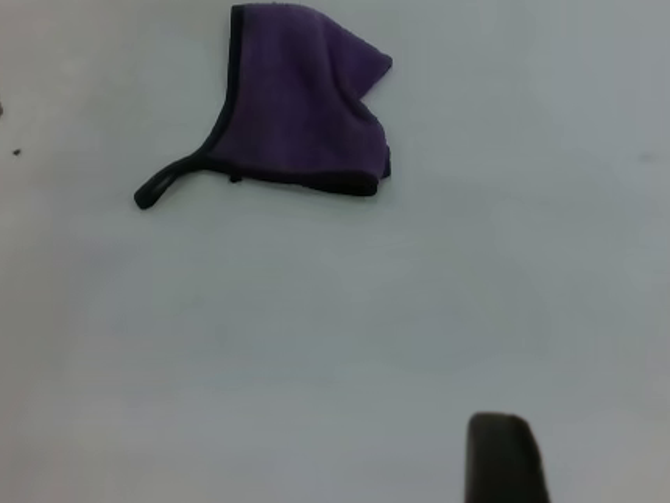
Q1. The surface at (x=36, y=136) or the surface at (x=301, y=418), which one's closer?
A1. The surface at (x=301, y=418)

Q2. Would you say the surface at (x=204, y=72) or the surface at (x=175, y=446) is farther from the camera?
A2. The surface at (x=204, y=72)

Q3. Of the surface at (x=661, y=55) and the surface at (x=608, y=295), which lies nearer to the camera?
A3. The surface at (x=608, y=295)

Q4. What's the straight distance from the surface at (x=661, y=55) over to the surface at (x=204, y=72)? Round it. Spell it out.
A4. Twenty-nine centimetres

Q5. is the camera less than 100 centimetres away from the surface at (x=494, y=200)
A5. Yes

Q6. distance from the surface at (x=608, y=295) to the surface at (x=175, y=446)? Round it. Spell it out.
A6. Twenty-five centimetres

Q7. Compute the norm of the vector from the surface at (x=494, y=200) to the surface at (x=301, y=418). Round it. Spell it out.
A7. Seventeen centimetres

